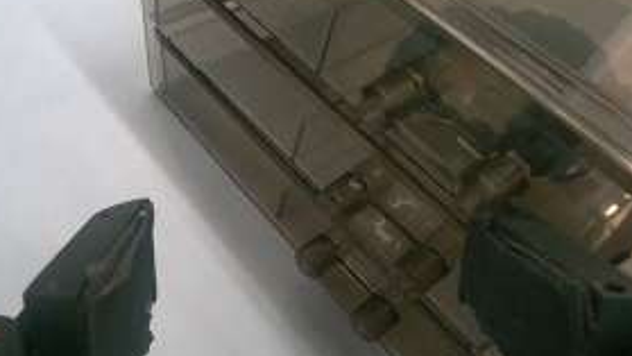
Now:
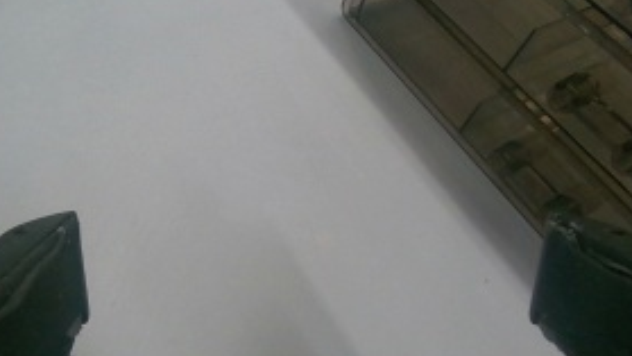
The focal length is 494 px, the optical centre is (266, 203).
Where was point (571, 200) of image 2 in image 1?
[383, 301]
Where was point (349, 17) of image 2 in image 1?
[160, 92]
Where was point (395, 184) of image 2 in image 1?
[203, 293]
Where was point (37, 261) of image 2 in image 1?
on the gripper
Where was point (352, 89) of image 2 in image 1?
[160, 180]
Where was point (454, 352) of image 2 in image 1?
out of view
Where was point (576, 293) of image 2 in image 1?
on the gripper
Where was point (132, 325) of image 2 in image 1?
out of view
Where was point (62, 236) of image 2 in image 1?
on the gripper
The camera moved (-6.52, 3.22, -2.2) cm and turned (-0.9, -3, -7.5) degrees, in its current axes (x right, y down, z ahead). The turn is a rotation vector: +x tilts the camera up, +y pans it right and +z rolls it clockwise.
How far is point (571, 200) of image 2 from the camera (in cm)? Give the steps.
Match in image 1: (383, 301)
Lens distortion: small
Corrected for the turn = (383, 301) rotated by (0.9, 3, 7.5) degrees = (397, 310)
Shift in x = 397 - 571 = -174 px
Pixels from centre = 397 - 266 = 131 px
Depth = (focal length * move right - pixels from centre * move ahead) / shift = (494 * (-6.52) - 131 * (-2.2)) / (-174) = (-3220.88 - (-288.2)) / (-174) = -2932.68 / (-174) = 16.9 cm
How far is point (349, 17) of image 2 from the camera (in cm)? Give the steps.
Match in image 1: (160, 92)
Lens distortion: small
Corrected for the turn = (160, 92) rotated by (0.9, 3, 7.5) degrees = (202, 74)
Shift in x = 202 - 349 = -147 px
Pixels from centre = 202 - 266 = -64 px
Depth = (focal length * move right - pixels from centre * move ahead) / shift = (494 * (-6.52) - (-64) * (-2.2)) / (-147) = (-3220.88 - 140.8) / (-147) = -3361.68 / (-147) = 22.9 cm
